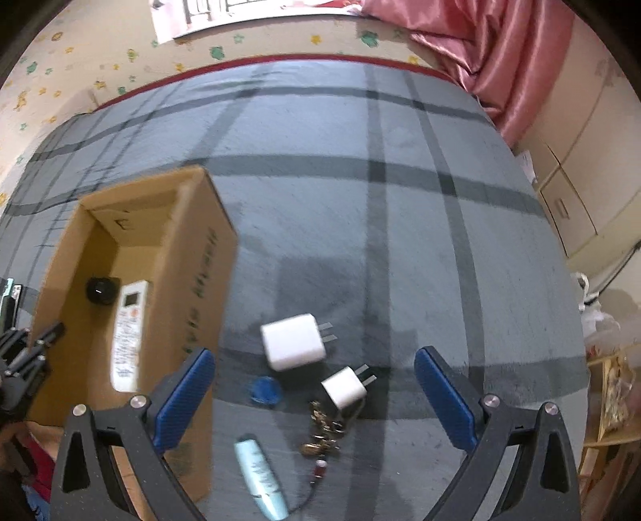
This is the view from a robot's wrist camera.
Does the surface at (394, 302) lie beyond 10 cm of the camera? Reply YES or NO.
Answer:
YES.
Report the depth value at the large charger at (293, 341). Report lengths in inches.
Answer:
The camera is 8.5 in from the large charger at (293, 341).
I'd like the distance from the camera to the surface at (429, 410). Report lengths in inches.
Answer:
7.8 in, roughly.
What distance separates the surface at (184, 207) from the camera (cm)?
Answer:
Close to 16.3 cm.
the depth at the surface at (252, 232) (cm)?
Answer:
Its depth is about 29.1 cm.
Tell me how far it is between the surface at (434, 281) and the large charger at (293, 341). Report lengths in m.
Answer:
Around 0.169 m, point to point.
